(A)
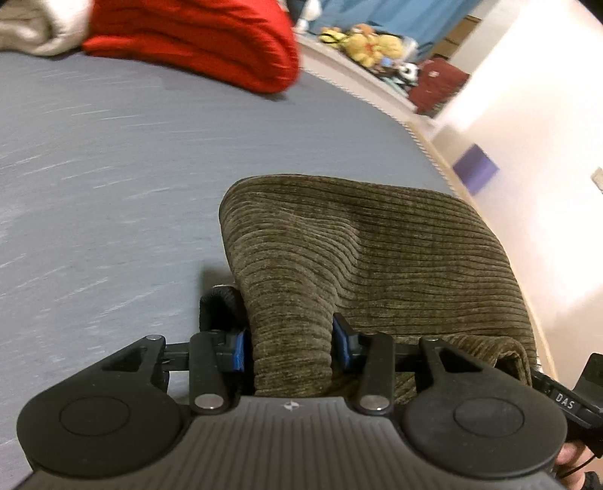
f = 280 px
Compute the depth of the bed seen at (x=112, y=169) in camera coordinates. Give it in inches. About 11.4 inches
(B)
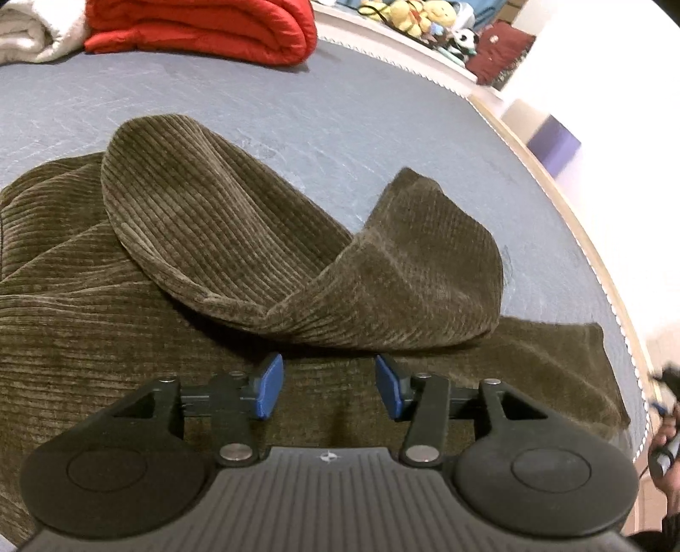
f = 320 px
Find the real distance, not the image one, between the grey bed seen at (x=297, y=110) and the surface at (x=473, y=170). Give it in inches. About 17.3 inches
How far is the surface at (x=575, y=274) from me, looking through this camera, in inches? About 24.8 inches
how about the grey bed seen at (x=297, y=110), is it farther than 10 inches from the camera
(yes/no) Yes
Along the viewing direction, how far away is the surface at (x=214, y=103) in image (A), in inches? About 20.0 inches
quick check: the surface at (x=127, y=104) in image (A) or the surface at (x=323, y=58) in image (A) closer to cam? The surface at (x=127, y=104) in image (A)
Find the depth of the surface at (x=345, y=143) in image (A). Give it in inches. About 27.3 inches
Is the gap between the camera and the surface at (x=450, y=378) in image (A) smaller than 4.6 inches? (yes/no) Yes
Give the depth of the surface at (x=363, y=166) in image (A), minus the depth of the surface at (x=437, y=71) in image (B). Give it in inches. -17.3 inches
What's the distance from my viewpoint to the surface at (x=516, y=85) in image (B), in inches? About 44.0 inches
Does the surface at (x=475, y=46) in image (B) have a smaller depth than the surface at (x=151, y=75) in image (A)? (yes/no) No
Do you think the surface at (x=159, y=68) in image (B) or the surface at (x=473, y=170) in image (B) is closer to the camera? The surface at (x=159, y=68) in image (B)
